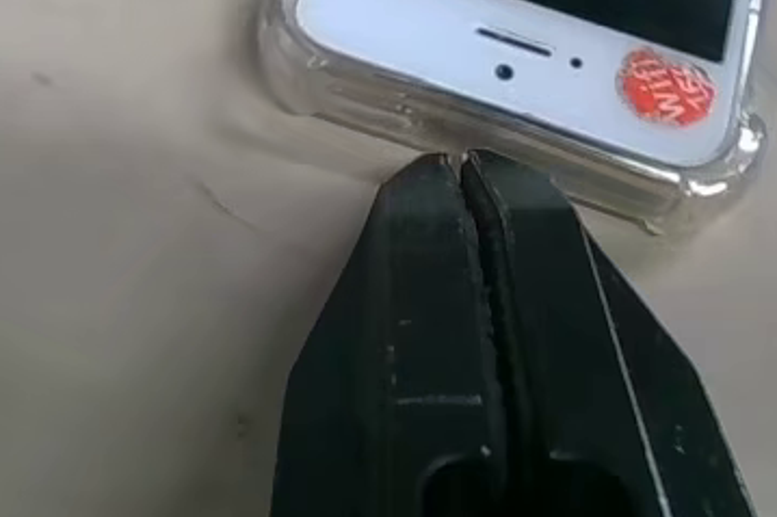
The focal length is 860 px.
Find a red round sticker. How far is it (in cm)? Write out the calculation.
Pixel: (663, 83)
Opposite edges: (620, 74), (711, 109)
Apparent size = √((711 - 620)² + (109 - 74)²) = 97 px
Real size ≈ 1.2 cm
Depth = focal length × real size / apparent size = 860 × 1.2 / 97 = 10.6 cm
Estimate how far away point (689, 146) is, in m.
0.101
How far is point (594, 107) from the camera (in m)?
0.103
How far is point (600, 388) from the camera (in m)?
0.061
